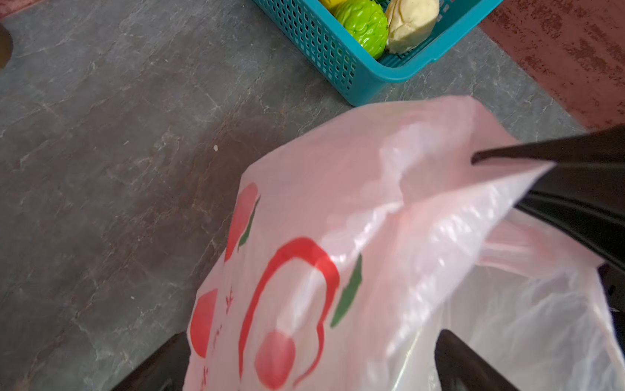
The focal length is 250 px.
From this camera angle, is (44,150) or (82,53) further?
(82,53)

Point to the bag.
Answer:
(306, 275)

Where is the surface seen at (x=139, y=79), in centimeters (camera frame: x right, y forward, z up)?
(-21.2, 31.0, 13.3)

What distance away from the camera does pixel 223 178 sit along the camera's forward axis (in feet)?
0.96

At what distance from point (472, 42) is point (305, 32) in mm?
292

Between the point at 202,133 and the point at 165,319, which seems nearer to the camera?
the point at 165,319

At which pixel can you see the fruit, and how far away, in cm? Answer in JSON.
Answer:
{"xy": [363, 24], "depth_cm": 29.9}

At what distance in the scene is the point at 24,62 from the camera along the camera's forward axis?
29.6 centimetres

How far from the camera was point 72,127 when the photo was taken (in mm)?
284

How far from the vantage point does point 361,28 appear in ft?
0.98

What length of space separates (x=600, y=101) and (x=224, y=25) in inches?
23.88

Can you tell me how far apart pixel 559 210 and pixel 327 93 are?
0.30 metres

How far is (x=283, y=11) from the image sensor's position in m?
0.31

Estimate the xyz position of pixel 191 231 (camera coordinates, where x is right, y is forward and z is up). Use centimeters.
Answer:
(-13.2, 27.3, -3.7)

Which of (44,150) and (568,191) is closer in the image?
(568,191)

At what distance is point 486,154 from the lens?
9.1cm

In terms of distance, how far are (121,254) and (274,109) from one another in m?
0.23

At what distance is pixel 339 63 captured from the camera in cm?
28.8

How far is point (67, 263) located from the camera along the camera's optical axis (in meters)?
0.25
